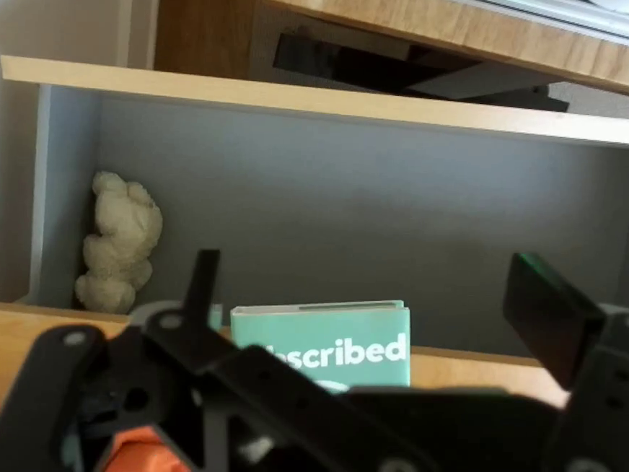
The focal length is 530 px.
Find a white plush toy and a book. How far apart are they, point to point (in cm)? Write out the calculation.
White plush toy: pixel (121, 241), depth ≈ 66.6 cm
Book: pixel (321, 345), depth ≈ 47.9 cm
Gap in the image plane ≈ 24.6 cm
Depth gap = 66.6 - 47.9 = 18.7 cm
Straight-line distance = √(gap in the image plane² + depth gap²) = √(24.6² + 18.7²) = 30.9 cm
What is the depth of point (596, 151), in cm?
68.9
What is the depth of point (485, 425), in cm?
8.9
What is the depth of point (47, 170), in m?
0.576
